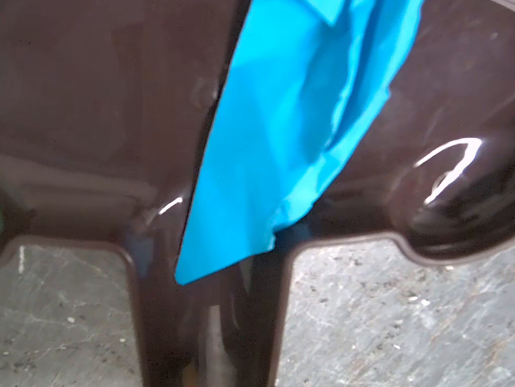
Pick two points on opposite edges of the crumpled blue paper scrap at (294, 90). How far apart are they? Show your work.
Actual size ≈ 2.8 cm
Edge pixels: (229, 69), (375, 118)
Size in the image = √((375 − 229)² + (118 − 69)²) = 154 px
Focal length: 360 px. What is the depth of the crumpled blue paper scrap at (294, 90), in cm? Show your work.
Distance from the camera = focal length × actual size ÷ size in the image = 360 × 2.8 ÷ 154 = 6.5 cm
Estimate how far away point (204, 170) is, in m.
0.073
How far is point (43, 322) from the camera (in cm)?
9.5
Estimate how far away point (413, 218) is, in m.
0.084
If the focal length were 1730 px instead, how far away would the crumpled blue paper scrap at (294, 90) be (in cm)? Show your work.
Distance from the camera = focal length × actual size ÷ size in the image = 1730 × 2.8 ÷ 154 = 31.5 cm
